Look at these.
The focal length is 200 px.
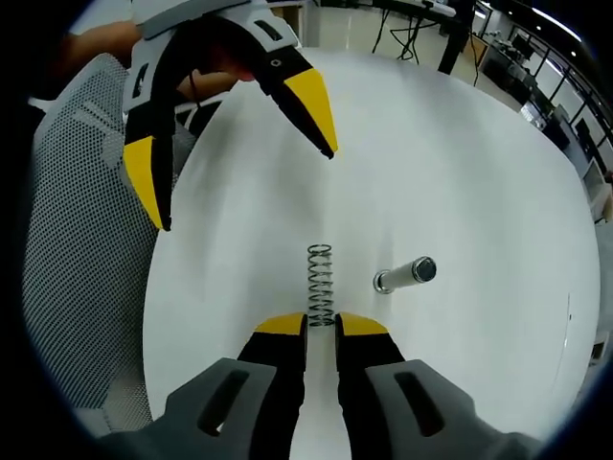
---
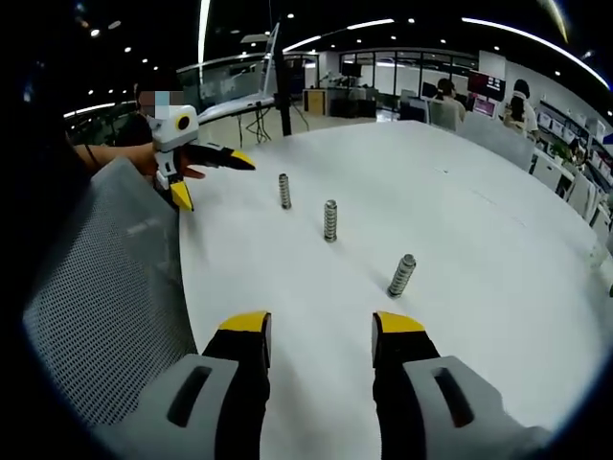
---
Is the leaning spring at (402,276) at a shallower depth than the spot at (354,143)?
Yes

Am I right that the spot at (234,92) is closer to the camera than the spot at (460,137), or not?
No

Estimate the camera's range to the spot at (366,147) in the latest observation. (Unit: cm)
About 56.7 cm

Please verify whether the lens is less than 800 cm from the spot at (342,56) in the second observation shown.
Yes

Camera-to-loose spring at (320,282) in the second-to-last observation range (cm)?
About 13.0 cm

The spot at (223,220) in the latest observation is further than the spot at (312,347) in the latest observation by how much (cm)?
About 15.4 cm

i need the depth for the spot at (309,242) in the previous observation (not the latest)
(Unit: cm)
About 14.1 cm

